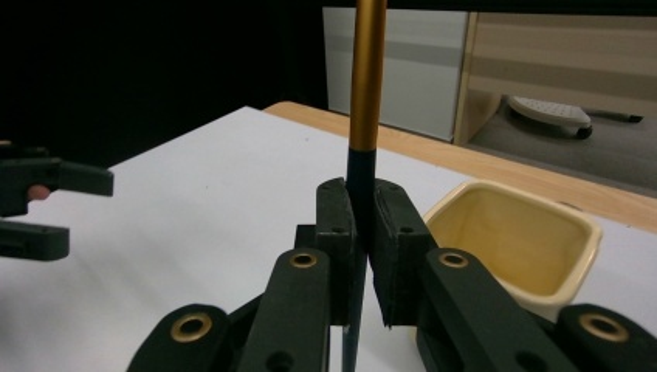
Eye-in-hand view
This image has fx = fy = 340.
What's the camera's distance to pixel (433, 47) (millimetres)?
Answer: 1370 millimetres.
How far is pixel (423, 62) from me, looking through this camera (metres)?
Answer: 1.420 metres.
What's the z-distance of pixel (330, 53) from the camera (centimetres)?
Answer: 165.4 centimetres.
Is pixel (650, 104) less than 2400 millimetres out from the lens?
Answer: Yes.
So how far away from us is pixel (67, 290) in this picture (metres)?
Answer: 0.319 metres.
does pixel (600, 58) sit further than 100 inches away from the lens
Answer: No.
